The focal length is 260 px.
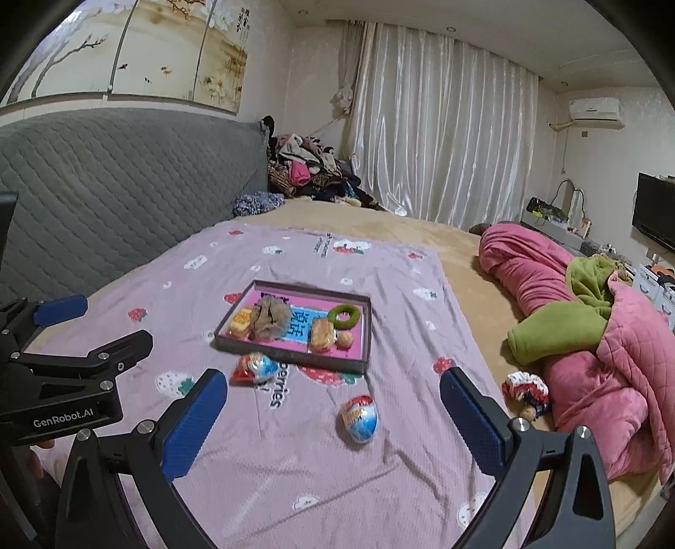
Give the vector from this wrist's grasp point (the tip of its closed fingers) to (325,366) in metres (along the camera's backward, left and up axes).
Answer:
(-0.336, 0.018, -0.094)

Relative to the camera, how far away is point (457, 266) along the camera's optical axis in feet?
3.252

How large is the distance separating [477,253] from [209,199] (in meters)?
1.418

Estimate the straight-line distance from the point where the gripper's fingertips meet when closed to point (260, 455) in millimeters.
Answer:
260

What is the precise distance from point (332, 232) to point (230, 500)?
3.638 ft

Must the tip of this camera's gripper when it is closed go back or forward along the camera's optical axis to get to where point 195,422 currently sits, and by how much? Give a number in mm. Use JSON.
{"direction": "back", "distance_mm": 51}

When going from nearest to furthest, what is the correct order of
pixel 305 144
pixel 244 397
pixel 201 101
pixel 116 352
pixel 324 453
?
pixel 116 352 → pixel 324 453 → pixel 244 397 → pixel 201 101 → pixel 305 144

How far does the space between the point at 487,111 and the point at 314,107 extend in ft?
6.390

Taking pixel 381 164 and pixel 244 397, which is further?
pixel 381 164

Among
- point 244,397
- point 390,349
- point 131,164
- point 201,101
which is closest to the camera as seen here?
point 244,397

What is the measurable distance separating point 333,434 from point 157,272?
2.258 feet

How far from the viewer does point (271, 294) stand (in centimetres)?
65.1

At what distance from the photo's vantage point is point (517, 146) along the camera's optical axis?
2084 millimetres

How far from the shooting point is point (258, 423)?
338mm

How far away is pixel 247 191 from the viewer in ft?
4.910

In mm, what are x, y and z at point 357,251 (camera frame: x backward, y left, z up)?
(-971, -88, 166)

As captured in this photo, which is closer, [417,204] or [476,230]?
[476,230]

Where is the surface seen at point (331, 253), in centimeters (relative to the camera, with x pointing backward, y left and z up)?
(-92.5, 1.2, 15.1)

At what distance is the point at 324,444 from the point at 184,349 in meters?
0.324

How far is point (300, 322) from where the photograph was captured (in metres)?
0.576

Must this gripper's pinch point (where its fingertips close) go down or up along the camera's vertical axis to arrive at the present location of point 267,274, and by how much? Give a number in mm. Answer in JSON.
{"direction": "up", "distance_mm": 97}

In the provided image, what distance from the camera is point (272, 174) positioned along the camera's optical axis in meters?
1.810

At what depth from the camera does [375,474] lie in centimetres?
28.3

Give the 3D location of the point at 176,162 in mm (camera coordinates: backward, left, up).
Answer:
(-843, 672, 563)

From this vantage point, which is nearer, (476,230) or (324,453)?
(324,453)

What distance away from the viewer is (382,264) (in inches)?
34.15

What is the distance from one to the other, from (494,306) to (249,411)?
0.773m
